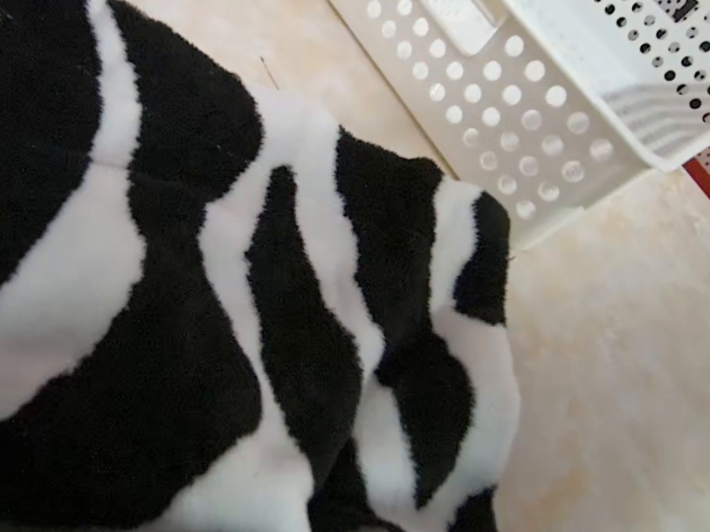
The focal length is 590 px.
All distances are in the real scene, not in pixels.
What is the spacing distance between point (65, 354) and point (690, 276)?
40.0 centimetres

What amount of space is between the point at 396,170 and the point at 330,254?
6.3cm

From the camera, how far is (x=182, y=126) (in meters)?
0.224

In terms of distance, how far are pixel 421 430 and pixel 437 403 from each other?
0.042 feet

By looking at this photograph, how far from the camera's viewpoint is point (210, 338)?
0.602ft

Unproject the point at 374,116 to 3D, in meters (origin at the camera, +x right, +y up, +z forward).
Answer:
(0.008, 0.077, 0.322)

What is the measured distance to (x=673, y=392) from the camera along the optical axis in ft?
1.136

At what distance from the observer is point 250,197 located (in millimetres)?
233

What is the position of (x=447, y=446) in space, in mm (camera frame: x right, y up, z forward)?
(30, -58, 217)

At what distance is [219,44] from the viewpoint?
0.282 meters

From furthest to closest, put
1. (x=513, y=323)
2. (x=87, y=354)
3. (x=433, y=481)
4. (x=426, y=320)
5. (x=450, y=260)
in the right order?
(x=513, y=323) > (x=450, y=260) > (x=426, y=320) > (x=433, y=481) > (x=87, y=354)

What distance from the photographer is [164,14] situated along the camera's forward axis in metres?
0.270

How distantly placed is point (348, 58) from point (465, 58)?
6.8cm

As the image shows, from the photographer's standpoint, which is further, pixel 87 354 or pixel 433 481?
pixel 433 481

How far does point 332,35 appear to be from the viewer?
0.341 meters

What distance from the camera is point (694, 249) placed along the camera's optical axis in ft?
1.487

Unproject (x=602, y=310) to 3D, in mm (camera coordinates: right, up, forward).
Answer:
(129, -21, 348)

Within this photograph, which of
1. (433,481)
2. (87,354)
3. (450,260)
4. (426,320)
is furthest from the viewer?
(450,260)

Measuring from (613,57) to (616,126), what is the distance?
1.058ft

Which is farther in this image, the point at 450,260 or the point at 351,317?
the point at 450,260

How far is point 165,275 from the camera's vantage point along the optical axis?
187 mm

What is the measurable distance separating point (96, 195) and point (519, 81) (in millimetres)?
201

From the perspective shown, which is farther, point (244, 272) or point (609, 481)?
point (609, 481)
